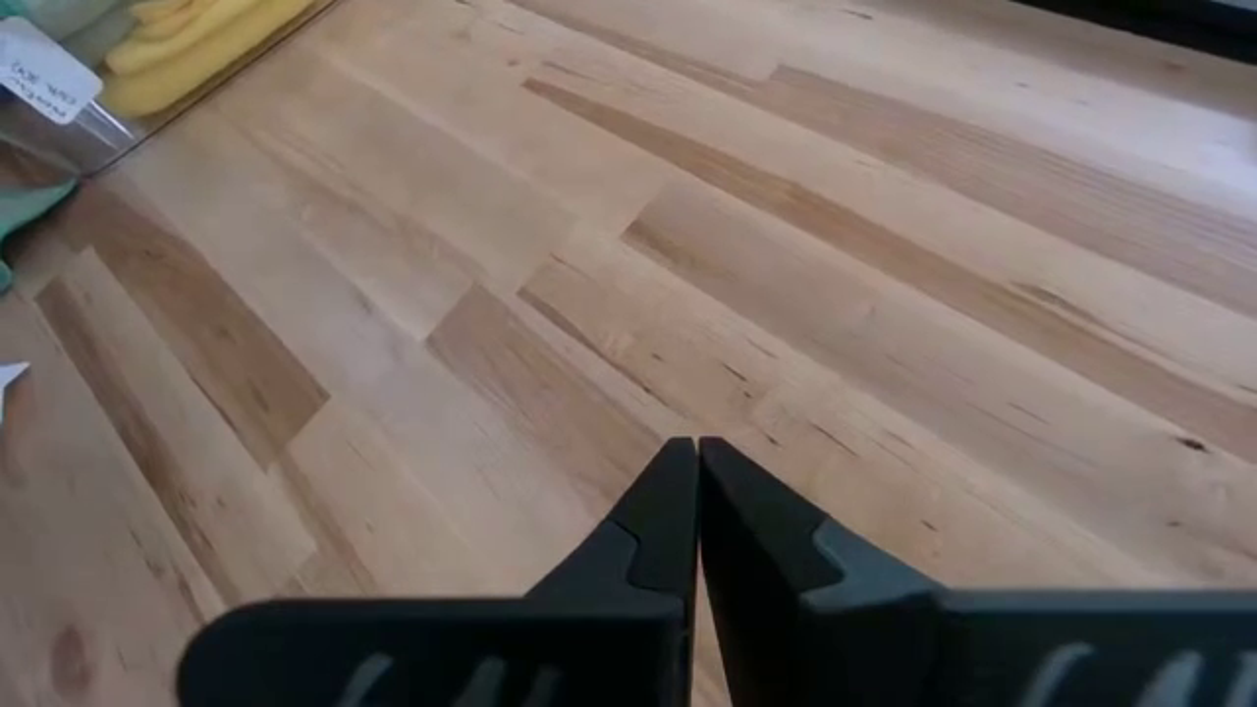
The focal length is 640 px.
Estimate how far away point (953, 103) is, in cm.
26.8
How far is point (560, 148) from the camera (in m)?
0.320
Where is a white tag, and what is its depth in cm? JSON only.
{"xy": [46, 75], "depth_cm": 37.2}
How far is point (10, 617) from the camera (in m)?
0.293
